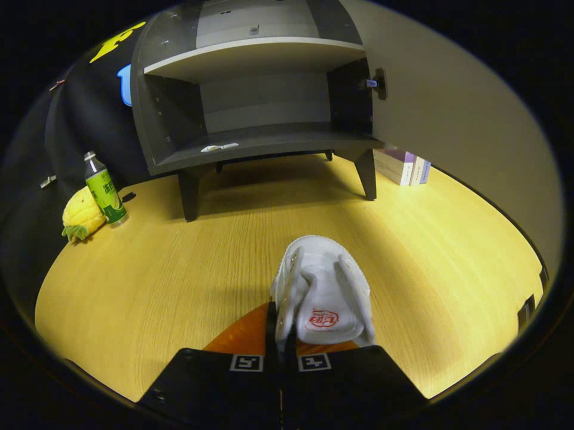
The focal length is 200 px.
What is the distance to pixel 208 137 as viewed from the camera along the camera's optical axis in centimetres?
41.7

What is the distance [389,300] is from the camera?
177 millimetres

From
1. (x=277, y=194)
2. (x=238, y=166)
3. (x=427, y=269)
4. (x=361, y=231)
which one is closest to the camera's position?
(x=427, y=269)

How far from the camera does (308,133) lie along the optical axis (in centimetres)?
32.6

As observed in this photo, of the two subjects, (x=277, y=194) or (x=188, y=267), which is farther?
(x=277, y=194)

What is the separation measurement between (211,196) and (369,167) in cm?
34.1

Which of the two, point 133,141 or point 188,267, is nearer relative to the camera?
point 188,267

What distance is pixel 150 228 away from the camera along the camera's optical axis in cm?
33.1

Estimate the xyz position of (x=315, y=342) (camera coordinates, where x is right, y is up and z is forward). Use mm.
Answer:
(16, -77, 82)

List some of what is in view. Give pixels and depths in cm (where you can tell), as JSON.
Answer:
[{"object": "grey shoe cabinet", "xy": [253, 95], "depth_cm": 44.9}, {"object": "yellow pineapple toy", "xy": [81, 214]}, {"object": "green bottle", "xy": [104, 190]}, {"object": "white shoe", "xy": [323, 292]}, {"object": "cabinet door", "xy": [444, 119]}]

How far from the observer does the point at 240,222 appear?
1.071 feet

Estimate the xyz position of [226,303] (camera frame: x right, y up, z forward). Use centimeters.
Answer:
(-6.7, -11.2, 19.1)

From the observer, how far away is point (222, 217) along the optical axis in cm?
34.5

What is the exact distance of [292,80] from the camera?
42.3 cm

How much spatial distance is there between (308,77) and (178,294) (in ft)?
2.078

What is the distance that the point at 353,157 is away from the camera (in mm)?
328

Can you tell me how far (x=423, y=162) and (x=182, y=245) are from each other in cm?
53.8

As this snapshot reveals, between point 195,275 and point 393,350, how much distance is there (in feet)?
0.839
